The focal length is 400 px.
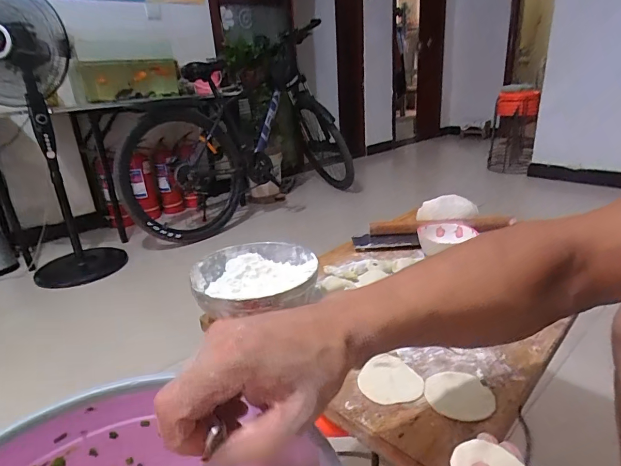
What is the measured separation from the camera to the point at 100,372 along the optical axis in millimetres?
1189

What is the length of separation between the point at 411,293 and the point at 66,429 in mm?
295

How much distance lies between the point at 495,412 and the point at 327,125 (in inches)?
95.43

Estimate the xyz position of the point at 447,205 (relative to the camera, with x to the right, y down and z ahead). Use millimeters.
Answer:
(279, -56, 817)

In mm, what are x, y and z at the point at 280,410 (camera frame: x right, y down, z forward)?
(-17, 100, 224)

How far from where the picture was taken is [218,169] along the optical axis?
2135 millimetres

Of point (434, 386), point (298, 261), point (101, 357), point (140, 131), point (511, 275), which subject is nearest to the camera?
point (511, 275)

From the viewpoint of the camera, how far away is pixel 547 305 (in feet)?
1.079

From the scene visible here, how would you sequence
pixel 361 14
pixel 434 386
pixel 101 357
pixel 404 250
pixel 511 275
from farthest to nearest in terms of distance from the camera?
pixel 361 14
pixel 101 357
pixel 404 250
pixel 434 386
pixel 511 275

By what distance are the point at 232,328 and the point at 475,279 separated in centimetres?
18.7

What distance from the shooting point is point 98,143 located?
237.4 centimetres

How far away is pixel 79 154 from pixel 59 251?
590mm

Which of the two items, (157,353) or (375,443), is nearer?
(375,443)

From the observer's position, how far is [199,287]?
0.554m

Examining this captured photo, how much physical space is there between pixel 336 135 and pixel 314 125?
499 millimetres

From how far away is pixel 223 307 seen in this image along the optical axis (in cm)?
46.7

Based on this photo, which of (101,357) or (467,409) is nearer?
(467,409)

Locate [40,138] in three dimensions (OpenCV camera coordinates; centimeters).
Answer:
(-118.9, -41.5, 176.4)

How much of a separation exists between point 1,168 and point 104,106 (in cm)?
58.7

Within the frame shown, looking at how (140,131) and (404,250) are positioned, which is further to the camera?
(140,131)

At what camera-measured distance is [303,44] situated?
86.04 inches

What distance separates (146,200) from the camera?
7.710 feet

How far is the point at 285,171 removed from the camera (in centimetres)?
278.1
